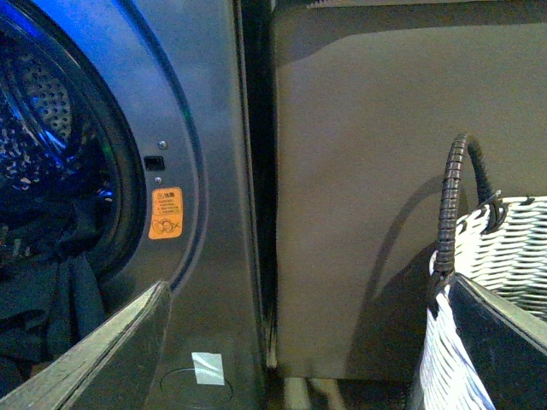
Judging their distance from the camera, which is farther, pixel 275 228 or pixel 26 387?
pixel 275 228

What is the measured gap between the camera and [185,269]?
387mm

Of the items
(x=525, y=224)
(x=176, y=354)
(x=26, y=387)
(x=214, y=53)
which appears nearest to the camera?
(x=26, y=387)

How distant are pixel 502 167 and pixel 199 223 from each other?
302mm

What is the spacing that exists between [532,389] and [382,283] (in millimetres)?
347

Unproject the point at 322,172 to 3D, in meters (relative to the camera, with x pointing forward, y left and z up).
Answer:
(0.338, -0.048, 0.036)

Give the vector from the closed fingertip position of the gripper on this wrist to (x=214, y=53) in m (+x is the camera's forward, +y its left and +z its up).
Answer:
(0.166, 0.055, 0.145)

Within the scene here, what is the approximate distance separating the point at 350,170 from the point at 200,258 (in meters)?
0.187

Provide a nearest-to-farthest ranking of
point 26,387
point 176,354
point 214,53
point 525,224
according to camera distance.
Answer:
1. point 26,387
2. point 214,53
3. point 525,224
4. point 176,354

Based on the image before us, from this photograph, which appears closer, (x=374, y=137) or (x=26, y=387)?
(x=26, y=387)

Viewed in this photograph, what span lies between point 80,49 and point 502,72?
0.346 meters

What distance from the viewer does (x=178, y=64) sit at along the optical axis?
10.73 inches

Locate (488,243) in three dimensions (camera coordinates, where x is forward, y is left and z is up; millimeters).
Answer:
(335, -213, -35)

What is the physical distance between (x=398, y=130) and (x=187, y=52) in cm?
19.3

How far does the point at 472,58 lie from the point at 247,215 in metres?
0.241

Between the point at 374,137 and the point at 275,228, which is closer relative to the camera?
the point at 374,137

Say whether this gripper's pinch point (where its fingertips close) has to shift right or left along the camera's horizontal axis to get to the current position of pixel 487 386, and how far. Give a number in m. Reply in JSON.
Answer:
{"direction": "right", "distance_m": 0.043}

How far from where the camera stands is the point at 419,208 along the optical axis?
349 mm

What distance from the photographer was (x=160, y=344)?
0.093 meters

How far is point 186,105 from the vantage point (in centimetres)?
29.1

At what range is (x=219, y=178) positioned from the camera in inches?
12.82

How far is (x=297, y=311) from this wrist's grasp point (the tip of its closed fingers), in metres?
0.362

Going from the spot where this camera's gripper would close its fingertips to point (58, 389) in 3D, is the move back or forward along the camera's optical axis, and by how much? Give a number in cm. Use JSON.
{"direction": "back", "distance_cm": 4.1}

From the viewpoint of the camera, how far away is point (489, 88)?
0.285 m

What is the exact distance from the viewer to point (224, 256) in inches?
14.68

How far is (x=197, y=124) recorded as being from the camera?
299mm

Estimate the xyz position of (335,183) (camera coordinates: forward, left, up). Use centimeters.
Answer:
(34.2, -6.2, 2.6)
